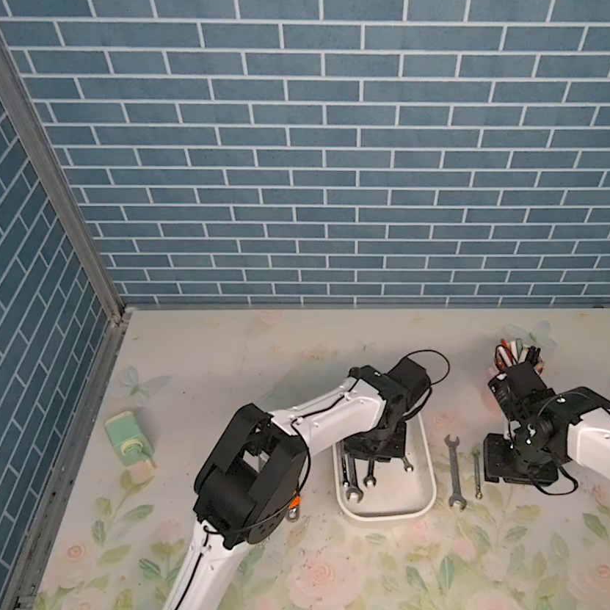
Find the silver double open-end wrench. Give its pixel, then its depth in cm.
(456, 499), 93.3 cm
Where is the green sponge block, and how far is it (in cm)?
(128, 440), 93.4 cm
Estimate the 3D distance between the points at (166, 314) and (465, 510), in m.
0.780
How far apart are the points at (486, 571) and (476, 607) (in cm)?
6.0
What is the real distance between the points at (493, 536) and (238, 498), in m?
0.506
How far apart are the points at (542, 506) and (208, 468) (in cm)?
61.2
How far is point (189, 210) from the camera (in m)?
1.068
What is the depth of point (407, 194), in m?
1.037
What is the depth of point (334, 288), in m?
1.226
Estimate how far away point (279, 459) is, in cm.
56.1
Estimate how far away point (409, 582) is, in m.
0.852
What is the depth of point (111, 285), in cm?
121.0
